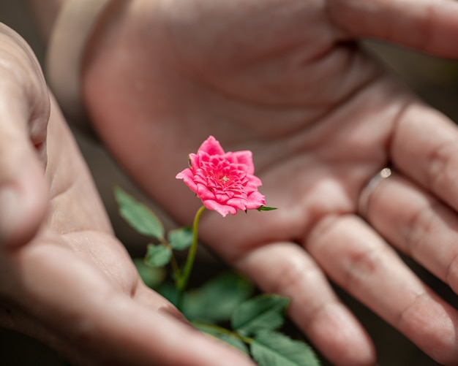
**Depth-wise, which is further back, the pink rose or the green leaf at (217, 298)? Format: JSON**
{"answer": "green leaf"}

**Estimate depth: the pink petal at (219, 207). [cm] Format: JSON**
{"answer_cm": 20.7}

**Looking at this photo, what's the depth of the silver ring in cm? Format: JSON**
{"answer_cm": 28.0}

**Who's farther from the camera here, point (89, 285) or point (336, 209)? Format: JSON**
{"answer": "point (336, 209)"}

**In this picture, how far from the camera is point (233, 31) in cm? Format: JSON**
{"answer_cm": 27.4}

